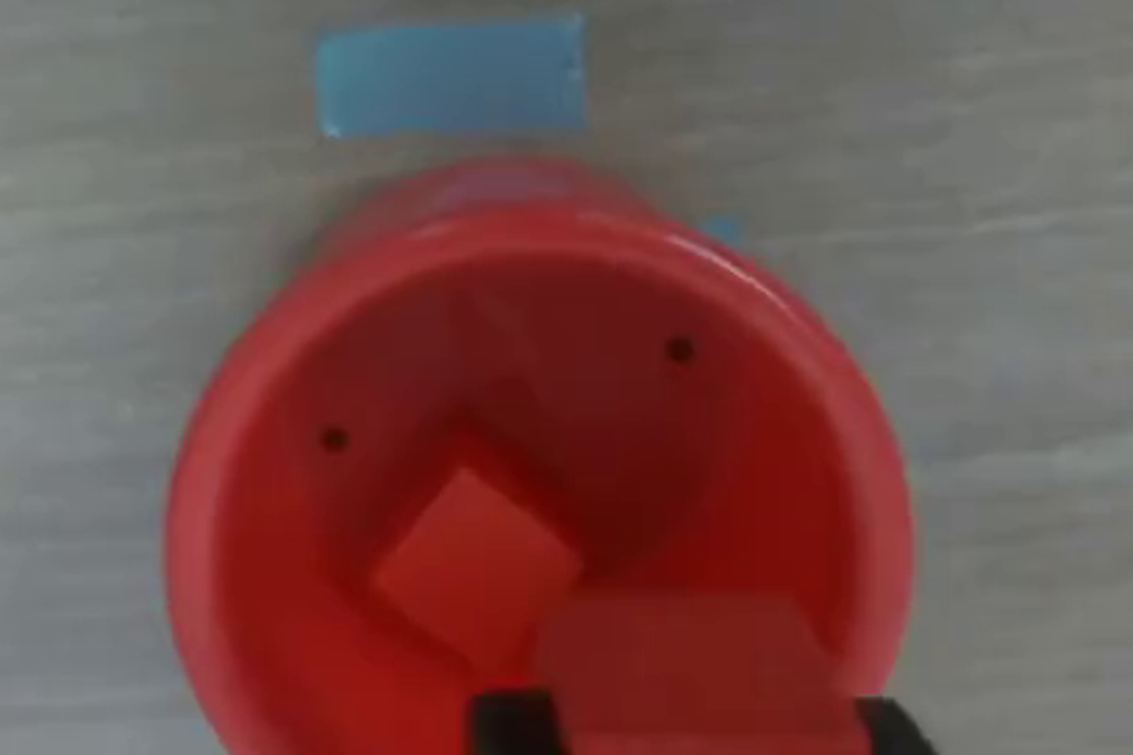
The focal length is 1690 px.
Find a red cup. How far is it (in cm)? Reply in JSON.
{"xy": [526, 392], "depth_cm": 28.1}
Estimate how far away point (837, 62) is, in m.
0.28
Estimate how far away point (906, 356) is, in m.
0.29
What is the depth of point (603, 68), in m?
0.28
